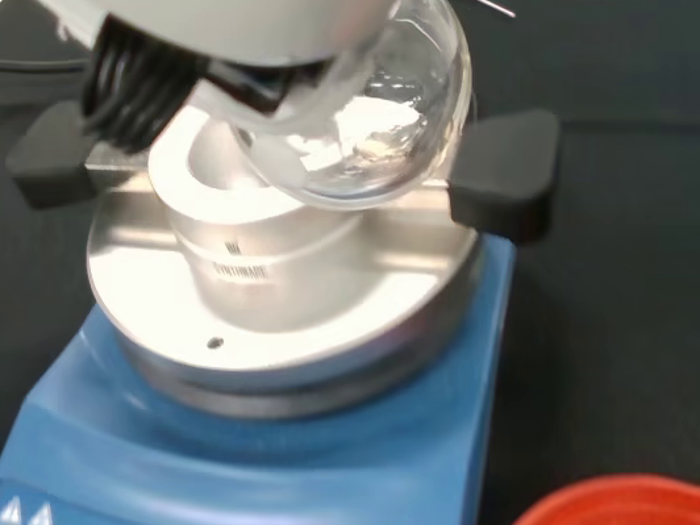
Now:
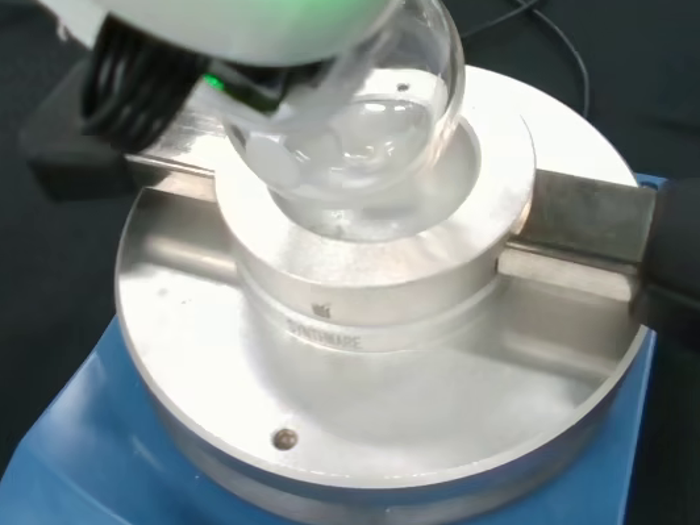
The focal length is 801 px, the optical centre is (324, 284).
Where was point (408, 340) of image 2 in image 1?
[302, 264]
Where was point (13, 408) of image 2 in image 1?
hidden
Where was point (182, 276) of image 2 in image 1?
[137, 251]
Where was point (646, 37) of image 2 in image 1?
[526, 59]
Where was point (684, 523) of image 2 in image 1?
[569, 415]
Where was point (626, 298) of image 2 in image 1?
[447, 207]
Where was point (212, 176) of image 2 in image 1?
[147, 171]
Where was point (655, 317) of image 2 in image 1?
[469, 216]
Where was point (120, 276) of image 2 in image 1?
[90, 257]
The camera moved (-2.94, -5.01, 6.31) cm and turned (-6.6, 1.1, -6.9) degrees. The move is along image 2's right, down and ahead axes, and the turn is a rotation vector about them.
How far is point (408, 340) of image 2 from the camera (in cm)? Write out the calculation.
Same point in image 1: (302, 264)
Lens distortion: small
Without the rotation = (302, 264) rotated by (6.6, -1.1, 6.9) degrees = (295, 168)
Parallax in y = 168 - 340 = -172 px
Pixels from centre = 168 - 284 = -116 px
Depth = (focal length * move down - pixels from centre * move ahead) / parallax = (801 * (-5.01) - (-116) * 6.31) / (-172) = (-4013.01 - (-731.96)) / (-172) = -3281.05 / (-172) = 19.1 cm
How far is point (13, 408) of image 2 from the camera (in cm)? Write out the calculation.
Same point in image 1: hidden, so can't triangulate
Depth by eye ≈ 30.5 cm
